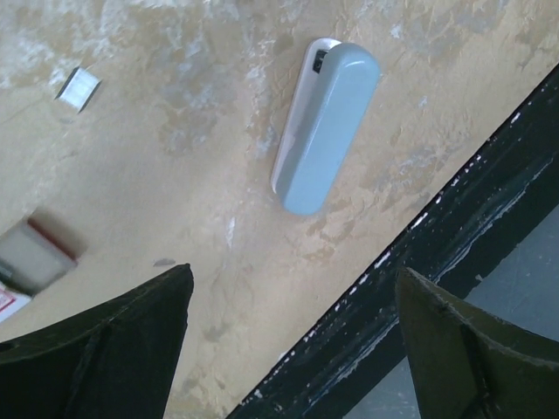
Q1. Distance between the spot at pixel (530,308) and the stapler located at (327,122) please
Use cm. Number only.
A1. 35.2

Q2. Which one is more in the foreground, the stapler located at (327,122) or the spot at pixel (106,373)?
A2. spot at pixel (106,373)

Q3. Find the real distance, not the image one, between the spot at pixel (52,367) and the spot at pixel (27,90). Use cm. Number only.
A3. 19.0

Q4. I want to know how far the spot at pixel (530,308) is from the camera. Use cm. Number only.
A4. 39.0

Q5. Depth ordering question: the spot at pixel (313,375) in front of the spot at pixel (444,389) relative to the camera?
A5. no

